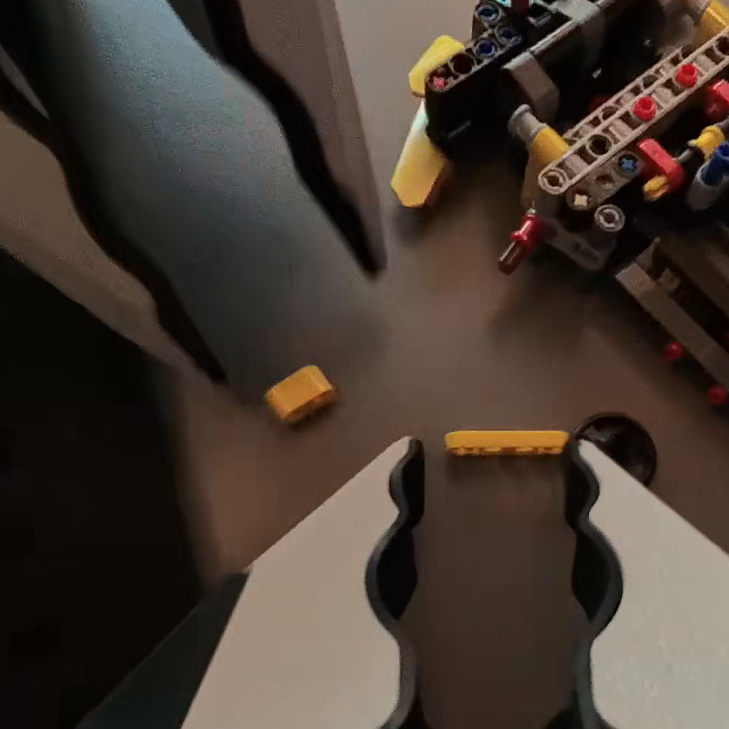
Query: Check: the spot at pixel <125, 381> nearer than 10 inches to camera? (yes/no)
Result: yes
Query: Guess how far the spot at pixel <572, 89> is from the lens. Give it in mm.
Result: roughly 182 millimetres
